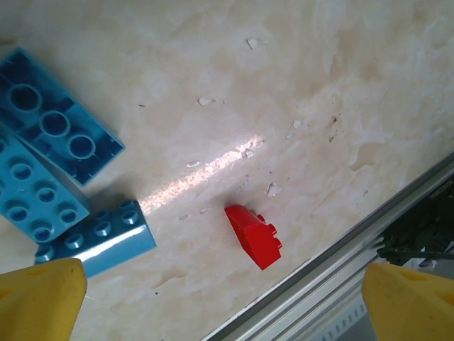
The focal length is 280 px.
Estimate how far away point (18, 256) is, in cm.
16.8
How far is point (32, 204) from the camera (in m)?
0.145
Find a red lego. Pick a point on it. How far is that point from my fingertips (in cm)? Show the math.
Where the fingertips would meet: pixel (224, 274), depth ≈ 9.4 cm
Red lego: pixel (259, 243), depth ≈ 20.7 cm
Ahead = object depth − fingertip depth = 20.7 − 9.4 = 11.3 cm
Right of the fingertips ≈ 2.7 cm
Down from the fingertips ≈ 1.8 cm
Straight-line distance = √(ahead² + right² + down²) = √(11.3² + 2.7² + 1.8²) = 11.8 cm
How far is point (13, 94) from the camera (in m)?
0.126
